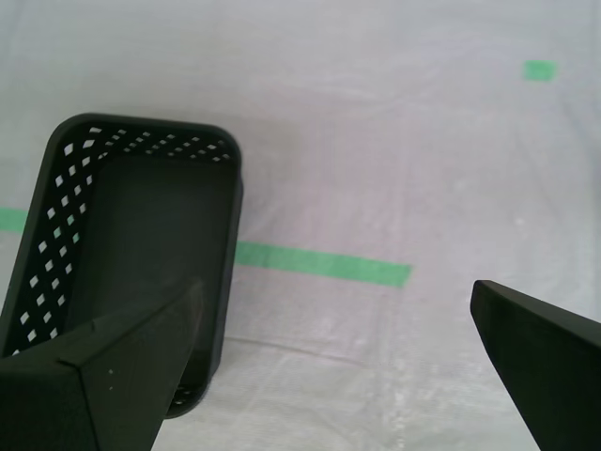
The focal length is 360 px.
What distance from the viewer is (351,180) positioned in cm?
31.4

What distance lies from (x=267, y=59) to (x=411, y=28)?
0.143 m

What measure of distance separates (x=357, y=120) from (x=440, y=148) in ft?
0.258

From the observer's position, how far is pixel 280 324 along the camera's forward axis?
0.945 feet

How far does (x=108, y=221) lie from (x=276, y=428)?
8.35 inches

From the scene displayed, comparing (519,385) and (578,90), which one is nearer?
(519,385)

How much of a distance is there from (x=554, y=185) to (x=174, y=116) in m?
0.342

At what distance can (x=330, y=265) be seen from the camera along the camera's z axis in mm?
299

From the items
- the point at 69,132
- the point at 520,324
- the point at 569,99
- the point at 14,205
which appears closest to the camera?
the point at 520,324

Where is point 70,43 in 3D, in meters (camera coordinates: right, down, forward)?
(-0.220, -0.171, 0.332)

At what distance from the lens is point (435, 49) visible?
0.343m

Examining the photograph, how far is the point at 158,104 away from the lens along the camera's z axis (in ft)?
1.058

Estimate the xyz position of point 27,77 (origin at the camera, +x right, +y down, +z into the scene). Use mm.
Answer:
(-253, -136, 323)

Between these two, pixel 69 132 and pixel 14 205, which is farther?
pixel 14 205

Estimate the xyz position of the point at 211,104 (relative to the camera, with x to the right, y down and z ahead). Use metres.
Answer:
(-0.086, -0.110, 0.324)

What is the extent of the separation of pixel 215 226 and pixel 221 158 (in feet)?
0.186

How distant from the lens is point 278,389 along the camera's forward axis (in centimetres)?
27.7

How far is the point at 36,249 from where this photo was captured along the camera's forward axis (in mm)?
242

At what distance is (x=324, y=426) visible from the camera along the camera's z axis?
10.73 inches

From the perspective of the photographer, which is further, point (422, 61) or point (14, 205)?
point (422, 61)

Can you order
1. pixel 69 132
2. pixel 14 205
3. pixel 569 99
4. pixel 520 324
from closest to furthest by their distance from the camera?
pixel 520 324
pixel 69 132
pixel 14 205
pixel 569 99

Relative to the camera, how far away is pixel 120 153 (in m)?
0.303

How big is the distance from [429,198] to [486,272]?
0.254 feet
